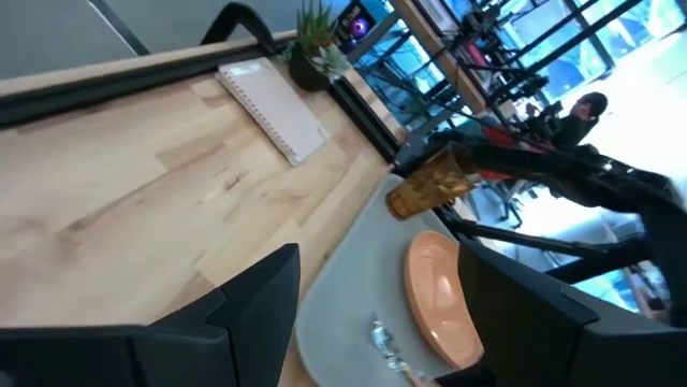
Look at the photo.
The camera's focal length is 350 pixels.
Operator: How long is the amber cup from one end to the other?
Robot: Probably 6.7 inches.
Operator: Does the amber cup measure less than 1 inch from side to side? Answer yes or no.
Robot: No.
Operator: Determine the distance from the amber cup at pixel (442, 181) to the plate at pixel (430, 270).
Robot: Somewhere around 6.8 inches.
